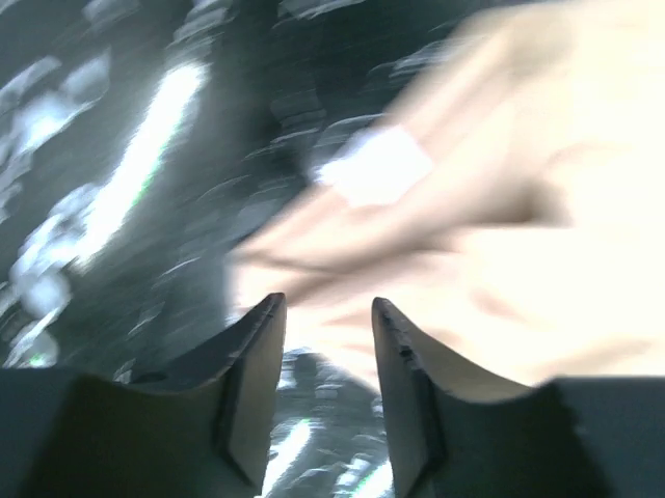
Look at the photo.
Q: Looking at the white care label at (381, 163), how wide is it? Report lengths in cm. No need to be exact.
A: 5 cm.
Q: Distance of the floppy tan shirt at (521, 253) from the lens? Report lengths in cm. No need to be exact.
A: 27 cm.
Q: I'd like the distance from the camera to the white care label at (381, 163). Report lengths in cm. No need to be exact.
A: 23 cm.
